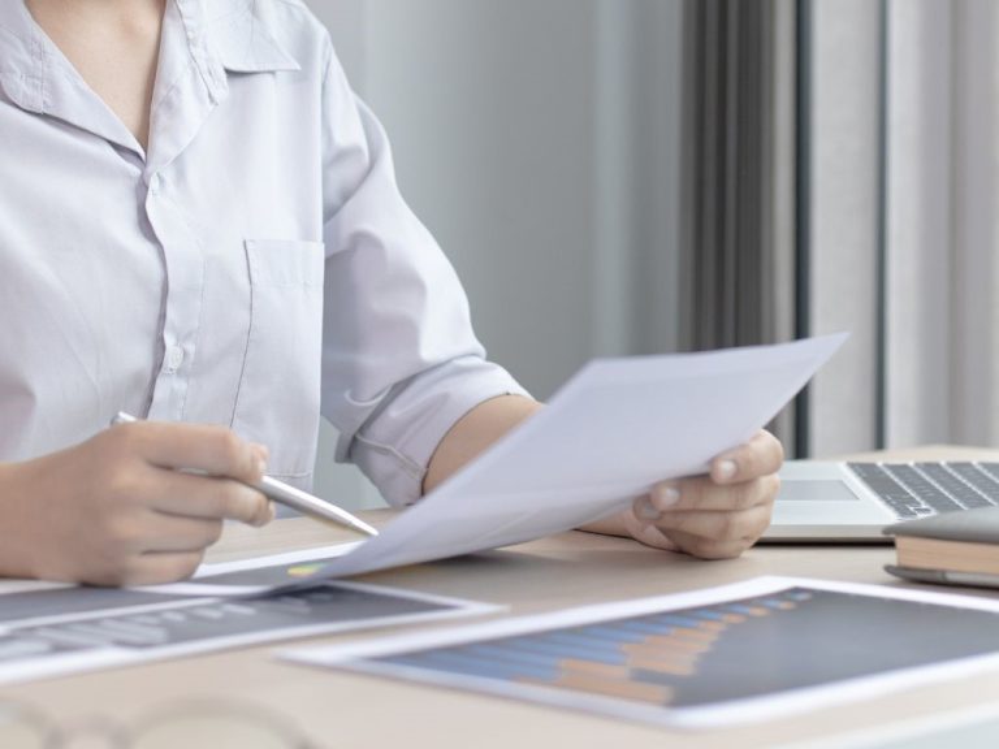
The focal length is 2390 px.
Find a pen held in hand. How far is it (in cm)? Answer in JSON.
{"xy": [294, 497], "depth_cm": 102.4}
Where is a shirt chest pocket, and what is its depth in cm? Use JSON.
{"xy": [282, 354], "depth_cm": 138.4}
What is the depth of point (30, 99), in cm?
129.6
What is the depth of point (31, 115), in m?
1.298
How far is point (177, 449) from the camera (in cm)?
100.4
